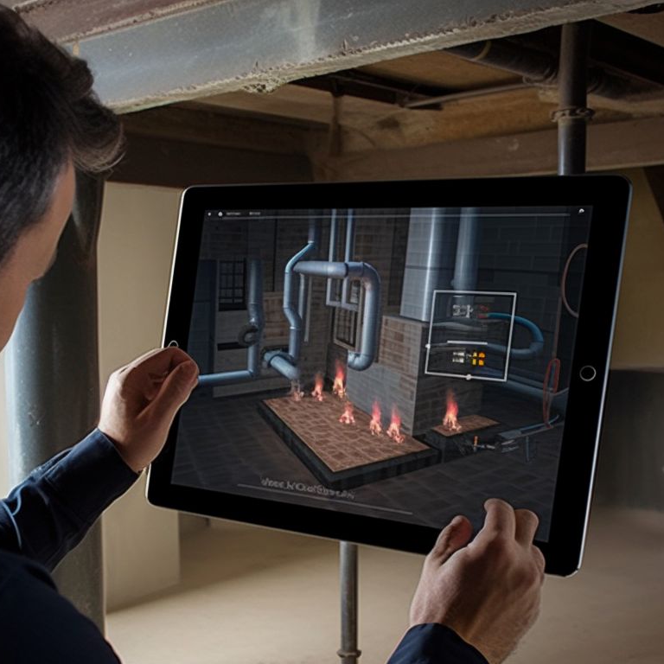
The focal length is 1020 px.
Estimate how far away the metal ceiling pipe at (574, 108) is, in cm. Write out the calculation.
Opposite edges: (572, 23), (572, 175)
True span ≈ 39.0 cm
Span in the image = 175 − 23 = 152 px
Distance = focal length × true span / span in the image = 1020 × 39.0 / 152 = 261.7 cm
